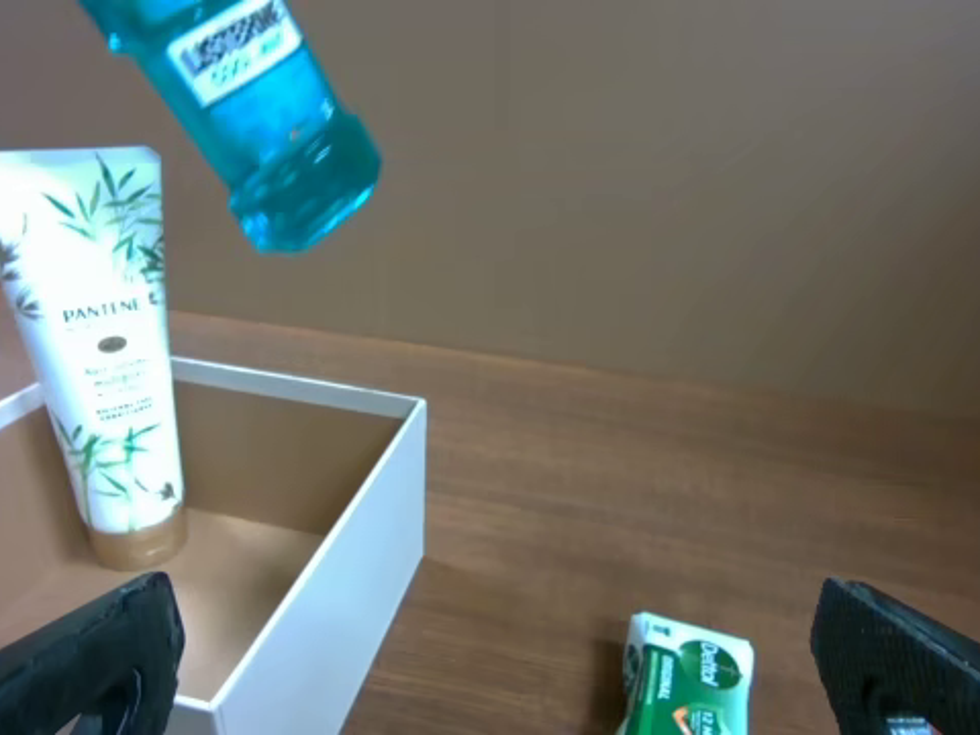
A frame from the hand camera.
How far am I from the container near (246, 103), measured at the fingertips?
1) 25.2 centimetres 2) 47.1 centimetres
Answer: 1)
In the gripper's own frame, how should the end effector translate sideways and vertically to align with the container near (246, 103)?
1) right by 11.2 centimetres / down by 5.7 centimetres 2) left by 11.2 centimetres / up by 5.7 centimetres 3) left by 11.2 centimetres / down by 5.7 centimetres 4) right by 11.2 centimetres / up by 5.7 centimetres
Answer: 2)
